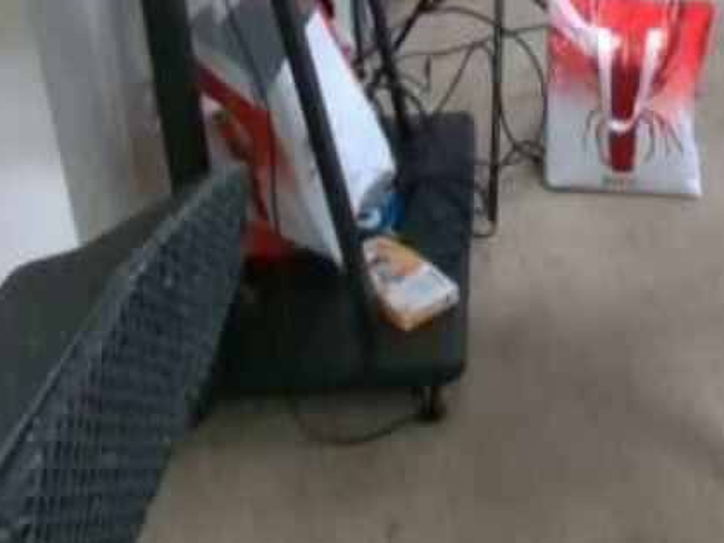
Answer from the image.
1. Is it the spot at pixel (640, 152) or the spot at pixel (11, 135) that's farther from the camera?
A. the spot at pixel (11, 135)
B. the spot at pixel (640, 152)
B. the spot at pixel (640, 152)
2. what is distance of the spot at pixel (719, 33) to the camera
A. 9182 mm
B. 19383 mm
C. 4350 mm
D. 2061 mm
D. 2061 mm
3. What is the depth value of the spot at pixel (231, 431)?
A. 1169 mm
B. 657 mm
A. 1169 mm
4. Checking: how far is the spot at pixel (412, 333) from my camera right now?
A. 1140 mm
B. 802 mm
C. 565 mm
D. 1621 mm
A. 1140 mm
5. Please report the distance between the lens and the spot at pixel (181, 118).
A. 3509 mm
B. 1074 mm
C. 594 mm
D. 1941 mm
B. 1074 mm
